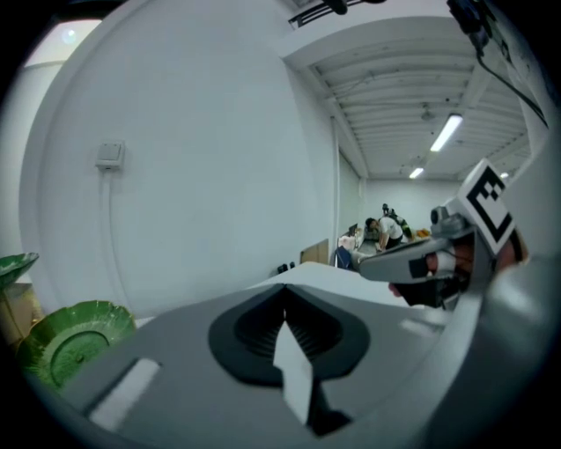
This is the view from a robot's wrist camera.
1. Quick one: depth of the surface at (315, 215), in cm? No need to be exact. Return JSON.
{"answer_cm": 122}
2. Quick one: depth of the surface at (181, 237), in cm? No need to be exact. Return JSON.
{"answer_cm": 42}
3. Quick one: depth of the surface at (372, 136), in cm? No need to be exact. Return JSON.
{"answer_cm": 210}
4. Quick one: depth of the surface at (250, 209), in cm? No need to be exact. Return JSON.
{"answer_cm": 65}
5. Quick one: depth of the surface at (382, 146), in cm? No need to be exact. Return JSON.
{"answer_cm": 234}
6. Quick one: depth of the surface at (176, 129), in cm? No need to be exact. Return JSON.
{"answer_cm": 35}
